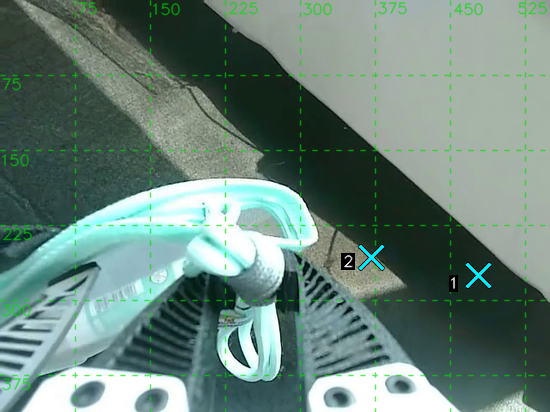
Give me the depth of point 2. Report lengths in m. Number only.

0.384

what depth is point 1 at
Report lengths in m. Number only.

0.406

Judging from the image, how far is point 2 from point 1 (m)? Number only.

0.119

